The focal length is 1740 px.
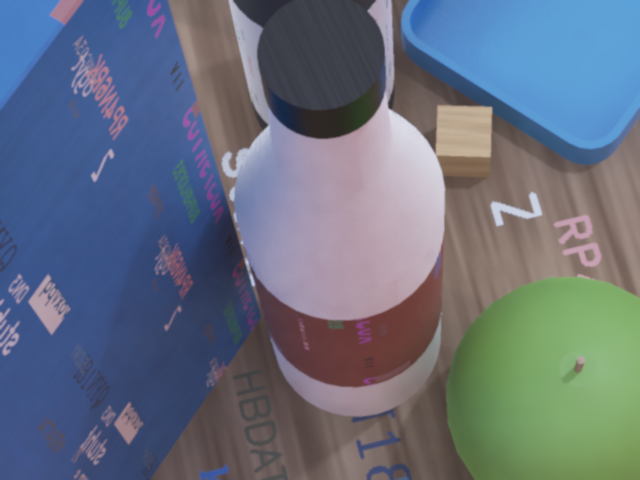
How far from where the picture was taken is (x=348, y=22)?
0.409 metres

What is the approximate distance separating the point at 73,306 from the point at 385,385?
6.33 inches

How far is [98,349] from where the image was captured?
0.485 m

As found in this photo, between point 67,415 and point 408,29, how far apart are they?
0.743ft

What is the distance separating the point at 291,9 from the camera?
411 millimetres

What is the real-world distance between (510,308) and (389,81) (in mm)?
110

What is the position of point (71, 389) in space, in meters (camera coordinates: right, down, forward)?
(-0.069, 0.041, 0.483)

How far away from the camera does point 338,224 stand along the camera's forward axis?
460 millimetres

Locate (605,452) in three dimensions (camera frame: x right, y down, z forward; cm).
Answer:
(8.8, 6.5, 53.6)

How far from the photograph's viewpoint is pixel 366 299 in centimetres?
49.0

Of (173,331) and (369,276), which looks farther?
(173,331)

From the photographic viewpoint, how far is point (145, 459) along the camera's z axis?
590 millimetres

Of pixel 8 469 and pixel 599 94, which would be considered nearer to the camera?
pixel 8 469

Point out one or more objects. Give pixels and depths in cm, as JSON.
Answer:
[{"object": "bottle", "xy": [341, 215], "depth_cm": 45.7}]

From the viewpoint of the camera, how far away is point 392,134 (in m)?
0.455

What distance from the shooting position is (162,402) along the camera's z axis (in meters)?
0.571

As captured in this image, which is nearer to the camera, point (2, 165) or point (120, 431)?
point (2, 165)

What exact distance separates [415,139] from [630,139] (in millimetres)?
186
